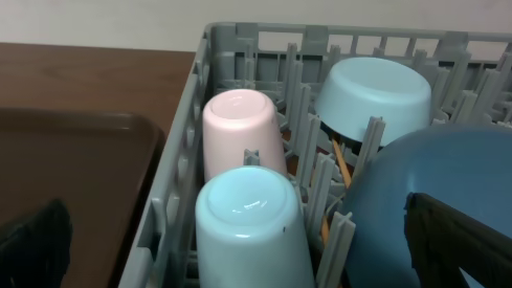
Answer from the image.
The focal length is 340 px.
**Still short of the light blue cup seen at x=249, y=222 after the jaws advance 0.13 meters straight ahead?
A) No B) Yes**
A)

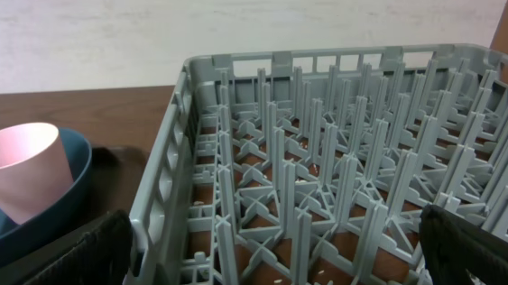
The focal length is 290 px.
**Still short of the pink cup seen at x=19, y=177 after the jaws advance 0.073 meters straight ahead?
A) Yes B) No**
A)

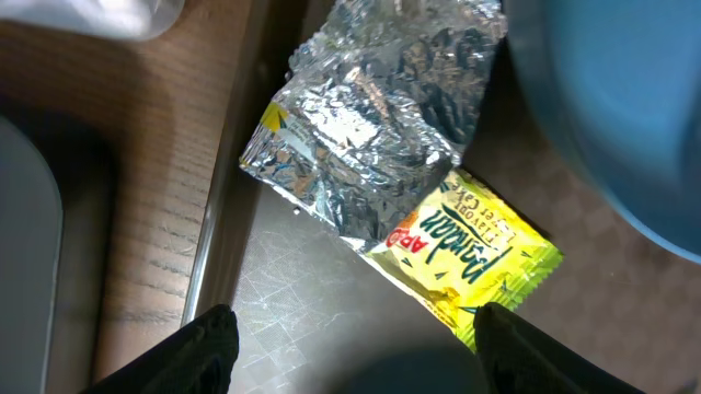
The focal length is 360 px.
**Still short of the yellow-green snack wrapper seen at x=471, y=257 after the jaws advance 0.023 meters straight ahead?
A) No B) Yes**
B)

